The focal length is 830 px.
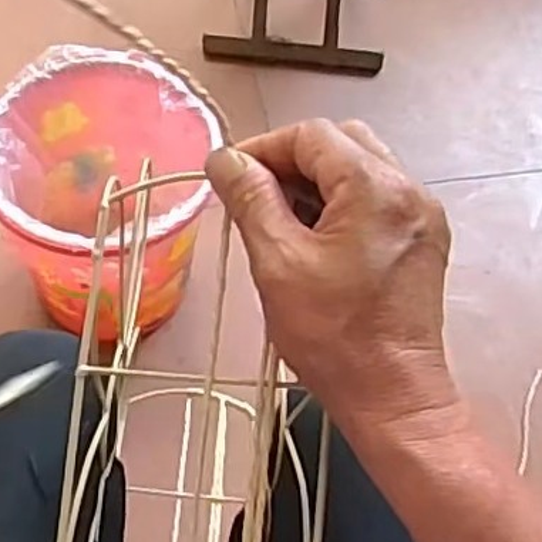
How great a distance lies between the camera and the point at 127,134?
0.97 meters

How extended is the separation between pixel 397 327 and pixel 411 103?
3.098 feet

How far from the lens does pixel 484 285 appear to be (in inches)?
43.40

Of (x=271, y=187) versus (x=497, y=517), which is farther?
(x=271, y=187)

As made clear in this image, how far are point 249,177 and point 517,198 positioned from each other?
33.10 inches

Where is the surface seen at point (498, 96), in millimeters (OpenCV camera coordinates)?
(329, -257, 1240)

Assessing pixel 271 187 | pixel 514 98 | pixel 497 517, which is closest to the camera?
pixel 497 517

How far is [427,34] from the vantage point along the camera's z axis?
4.356 feet

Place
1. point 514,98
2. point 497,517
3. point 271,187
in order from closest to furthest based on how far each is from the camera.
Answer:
point 497,517
point 271,187
point 514,98

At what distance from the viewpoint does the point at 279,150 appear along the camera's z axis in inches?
14.61

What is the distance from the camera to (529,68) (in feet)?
4.19

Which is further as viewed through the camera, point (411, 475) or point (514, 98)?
point (514, 98)

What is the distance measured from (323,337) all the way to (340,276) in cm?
2.5

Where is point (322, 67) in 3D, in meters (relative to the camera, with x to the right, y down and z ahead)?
(0.073, -0.300, 1.222)

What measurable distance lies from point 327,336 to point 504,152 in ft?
3.07

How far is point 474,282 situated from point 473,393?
155 millimetres

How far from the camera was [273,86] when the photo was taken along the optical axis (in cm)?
120.5

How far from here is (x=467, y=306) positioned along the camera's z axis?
3.614 ft

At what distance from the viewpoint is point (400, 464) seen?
32.8 centimetres

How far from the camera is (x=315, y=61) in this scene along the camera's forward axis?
1.22 metres

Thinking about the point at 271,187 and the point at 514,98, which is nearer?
the point at 271,187

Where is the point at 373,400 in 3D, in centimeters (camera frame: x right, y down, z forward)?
(3.9, 5.0, 33.0)

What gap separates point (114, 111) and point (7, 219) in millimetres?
236
